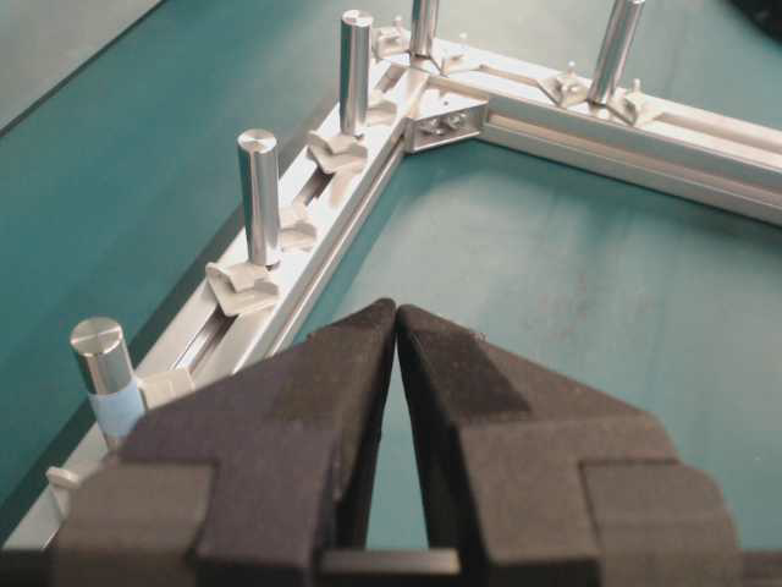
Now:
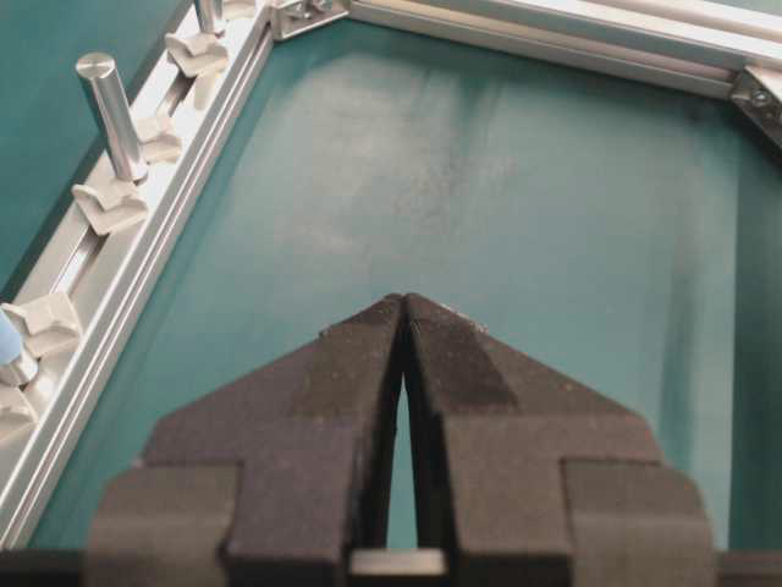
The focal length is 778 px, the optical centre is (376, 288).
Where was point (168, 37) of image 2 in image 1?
[310, 133]
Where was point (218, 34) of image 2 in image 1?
[357, 137]
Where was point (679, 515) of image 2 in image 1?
on the gripper
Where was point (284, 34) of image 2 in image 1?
[415, 147]
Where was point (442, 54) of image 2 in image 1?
[571, 181]
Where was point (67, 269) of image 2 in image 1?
[189, 349]
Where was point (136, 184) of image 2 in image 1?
[269, 269]
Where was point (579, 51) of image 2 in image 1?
[713, 189]
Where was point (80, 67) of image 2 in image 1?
[243, 140]
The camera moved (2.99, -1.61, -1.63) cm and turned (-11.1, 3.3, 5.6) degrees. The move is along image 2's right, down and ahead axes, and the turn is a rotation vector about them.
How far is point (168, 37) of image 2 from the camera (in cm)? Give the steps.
Same point in image 1: (310, 133)
Lens distortion: small
Without the rotation = (310, 133) rotated by (11.1, -3.3, -5.6) degrees = (236, -24)
Shift in x = 236 - 168 = 68 px
Pixels from centre = 236 - 376 = -140 px
Depth = (focal length * move right - pixels from centre * move ahead) / shift = (778 * 2.99 - (-140) * (-1.63)) / 68 = (2326.22 - 228.2) / 68 = 2098.02 / 68 = 30.9 cm
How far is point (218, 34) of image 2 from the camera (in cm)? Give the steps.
Same point in image 1: (357, 137)
Lens distortion: small
Without the rotation = (357, 137) rotated by (11.1, -3.3, -5.6) degrees = (286, -23)
Shift in x = 286 - 218 = 68 px
Pixels from centre = 286 - 376 = -90 px
Depth = (focal length * move right - pixels from centre * move ahead) / shift = (778 * 2.99 - (-90) * (-1.63)) / 68 = (2326.22 - 146.7) / 68 = 2179.52 / 68 = 32.1 cm
